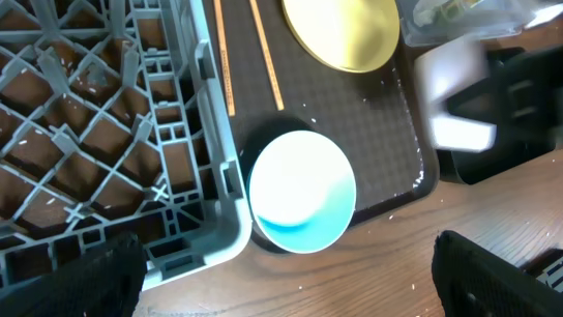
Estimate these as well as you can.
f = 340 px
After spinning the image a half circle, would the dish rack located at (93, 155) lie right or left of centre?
right
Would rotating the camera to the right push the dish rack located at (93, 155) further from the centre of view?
yes
